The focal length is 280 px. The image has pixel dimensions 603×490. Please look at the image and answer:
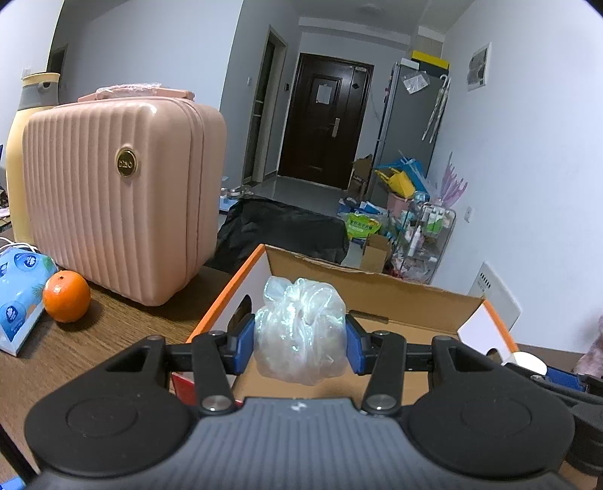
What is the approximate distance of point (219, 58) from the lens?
1.984 meters

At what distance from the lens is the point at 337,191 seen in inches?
172.19

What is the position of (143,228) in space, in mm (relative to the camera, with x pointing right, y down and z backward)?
(-151, -23, -241)

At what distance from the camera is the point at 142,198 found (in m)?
0.228

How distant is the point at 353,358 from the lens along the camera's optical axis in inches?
4.49

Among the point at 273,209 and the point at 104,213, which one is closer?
the point at 104,213

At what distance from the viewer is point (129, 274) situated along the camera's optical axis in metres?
0.270

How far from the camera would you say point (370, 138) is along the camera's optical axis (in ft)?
13.391

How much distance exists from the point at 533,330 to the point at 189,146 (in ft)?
3.477

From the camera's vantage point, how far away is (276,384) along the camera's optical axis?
252mm

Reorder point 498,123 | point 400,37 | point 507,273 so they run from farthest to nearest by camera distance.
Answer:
point 400,37 > point 498,123 > point 507,273

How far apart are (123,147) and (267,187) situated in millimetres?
3782

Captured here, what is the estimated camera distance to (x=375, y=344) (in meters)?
0.109

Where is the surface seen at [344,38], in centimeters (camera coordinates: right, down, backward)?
(68.3, -330.7, -341.3)

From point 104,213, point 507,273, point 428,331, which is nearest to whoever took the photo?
point 104,213

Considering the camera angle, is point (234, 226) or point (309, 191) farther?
point (309, 191)

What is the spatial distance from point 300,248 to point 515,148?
1.128m

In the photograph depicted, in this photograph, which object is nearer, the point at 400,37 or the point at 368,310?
the point at 368,310

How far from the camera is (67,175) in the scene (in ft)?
0.762

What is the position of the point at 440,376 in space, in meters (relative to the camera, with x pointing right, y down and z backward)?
(0.043, 0.038, -0.073)

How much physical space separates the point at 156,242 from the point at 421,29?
372.6 cm

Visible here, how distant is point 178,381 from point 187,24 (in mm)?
2964

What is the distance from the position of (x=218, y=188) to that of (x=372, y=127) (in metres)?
4.281
